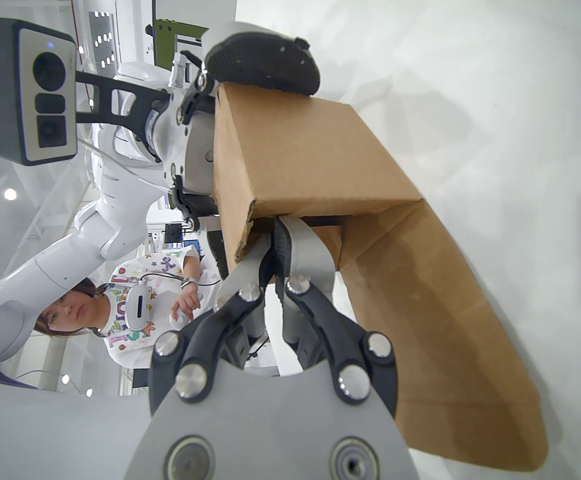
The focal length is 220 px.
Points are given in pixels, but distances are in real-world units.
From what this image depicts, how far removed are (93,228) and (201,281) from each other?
0.492 m

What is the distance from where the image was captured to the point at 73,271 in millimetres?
390

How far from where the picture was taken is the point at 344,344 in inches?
2.58

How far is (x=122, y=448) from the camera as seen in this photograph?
0.282 meters

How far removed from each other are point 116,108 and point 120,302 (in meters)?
0.810

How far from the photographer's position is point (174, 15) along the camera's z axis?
97.5 cm

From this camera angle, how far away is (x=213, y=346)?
62 millimetres

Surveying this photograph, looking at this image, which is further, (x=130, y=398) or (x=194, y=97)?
(x=130, y=398)

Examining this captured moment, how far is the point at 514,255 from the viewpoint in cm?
7.7

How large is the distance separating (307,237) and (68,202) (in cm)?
663.1

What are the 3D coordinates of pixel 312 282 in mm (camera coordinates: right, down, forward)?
(11, 23, 93)

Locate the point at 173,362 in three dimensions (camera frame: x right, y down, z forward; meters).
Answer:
(-0.033, 0.039, 0.060)

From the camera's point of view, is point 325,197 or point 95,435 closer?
point 325,197

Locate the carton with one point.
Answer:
(308, 154)

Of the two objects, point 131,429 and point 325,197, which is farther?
point 131,429

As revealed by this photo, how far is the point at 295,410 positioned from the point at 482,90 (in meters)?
0.134

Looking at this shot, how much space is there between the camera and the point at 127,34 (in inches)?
161.83

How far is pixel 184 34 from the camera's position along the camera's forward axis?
1.885 feet
